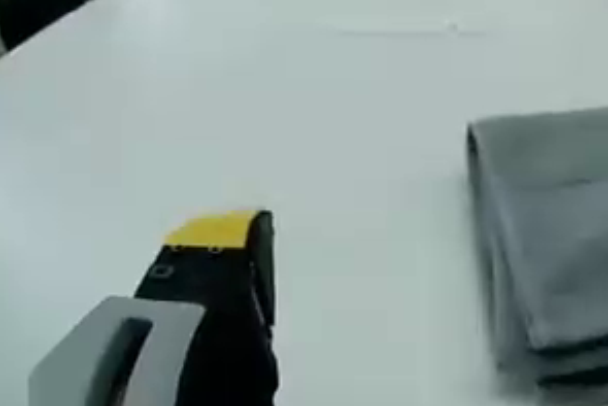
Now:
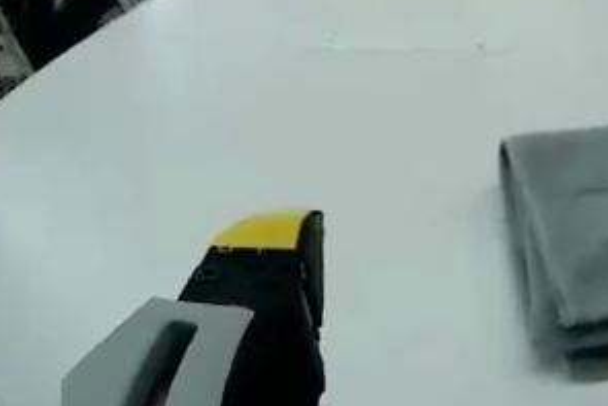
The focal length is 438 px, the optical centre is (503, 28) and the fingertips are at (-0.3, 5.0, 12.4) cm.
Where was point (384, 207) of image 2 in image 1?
[343, 197]
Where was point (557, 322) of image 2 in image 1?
[525, 343]
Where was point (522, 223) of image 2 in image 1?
[489, 219]
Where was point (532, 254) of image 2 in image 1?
[499, 256]
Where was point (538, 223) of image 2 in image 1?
[506, 220]
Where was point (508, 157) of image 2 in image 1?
[475, 143]
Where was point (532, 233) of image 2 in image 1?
[499, 232]
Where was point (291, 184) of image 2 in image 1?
[251, 171]
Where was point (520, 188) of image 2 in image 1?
[488, 178]
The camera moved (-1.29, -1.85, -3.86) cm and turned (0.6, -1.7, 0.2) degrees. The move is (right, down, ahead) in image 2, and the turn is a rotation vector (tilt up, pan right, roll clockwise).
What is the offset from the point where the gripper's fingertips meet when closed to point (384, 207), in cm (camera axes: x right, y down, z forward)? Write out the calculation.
Same point in image 1: (343, 197)
Lens distortion: too large to triangulate
Depth by eye ≈ 30.4 cm
Right of the camera ≈ -9.1 cm
Down from the camera ≈ 13.6 cm
From the fingertips = (right, down, depth) - fingertips = (-9.1, 13.6, 30.4) - (-0.3, 5.0, 12.4) = (-8.8, 8.6, 18.0) cm
Would the fingertips close on that exact spot? no
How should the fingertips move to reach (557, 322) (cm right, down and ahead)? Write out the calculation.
Same point in image 1: (525, 343)
Lens distortion: too large to triangulate
Depth by eye ≈ 19.5 cm
Right of the camera ≈ 2.9 cm
Down from the camera ≈ 15.8 cm
From the fingertips = (right, down, depth) - fingertips = (2.9, 15.8, 19.5) - (-0.3, 5.0, 12.4) = (3.2, 10.8, 7.1) cm
Would the fingertips close on that exact spot? no
